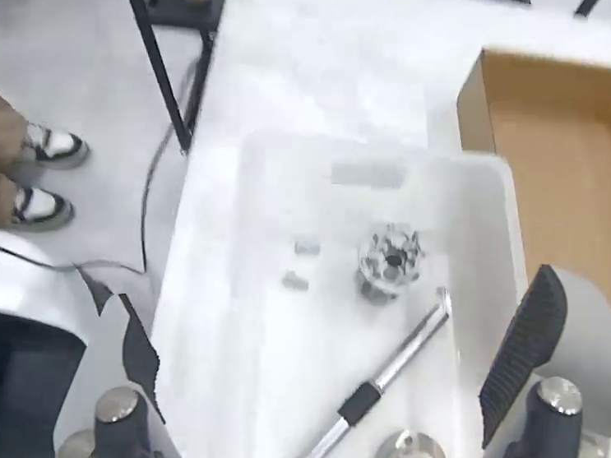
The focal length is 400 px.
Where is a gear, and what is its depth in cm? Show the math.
Pixel: (391, 259)
Edge pixels: (390, 224), (390, 298)
Span in the image = 298 - 224 = 74 px
Real span ≈ 5.8 cm
Distance from the camera = focal length × real span / span in the image = 400 × 5.8 / 74 = 31.4 cm
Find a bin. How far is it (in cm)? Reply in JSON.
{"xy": [260, 148], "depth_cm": 30.8}
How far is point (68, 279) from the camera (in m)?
0.601
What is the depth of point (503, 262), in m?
0.281
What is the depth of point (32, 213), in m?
0.895
